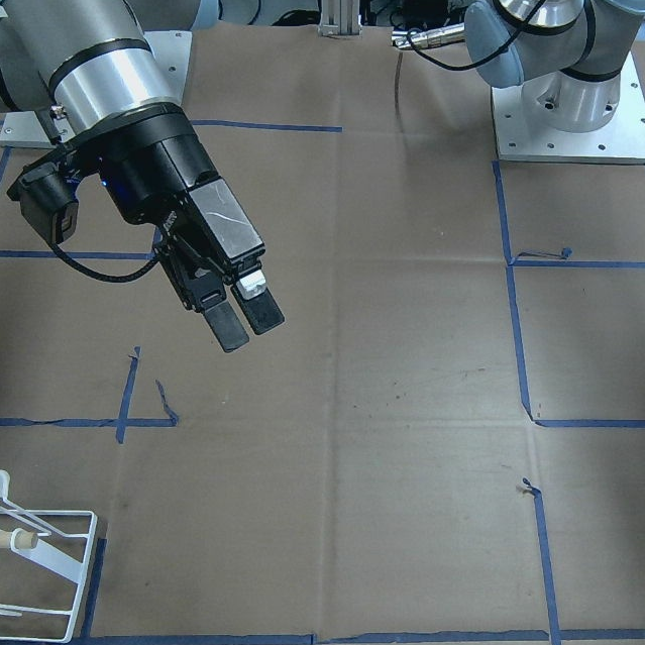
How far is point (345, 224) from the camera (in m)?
0.998
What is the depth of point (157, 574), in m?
0.759
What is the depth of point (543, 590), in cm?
76.8
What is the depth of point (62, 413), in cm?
84.1
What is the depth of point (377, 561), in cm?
77.3
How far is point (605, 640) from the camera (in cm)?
74.5
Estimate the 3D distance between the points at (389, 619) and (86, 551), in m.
0.335
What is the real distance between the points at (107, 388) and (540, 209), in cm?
64.4
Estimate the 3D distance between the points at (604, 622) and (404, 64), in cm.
86.0
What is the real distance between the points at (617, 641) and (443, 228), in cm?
56.3
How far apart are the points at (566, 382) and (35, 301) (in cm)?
69.4
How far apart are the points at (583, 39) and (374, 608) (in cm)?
75.5
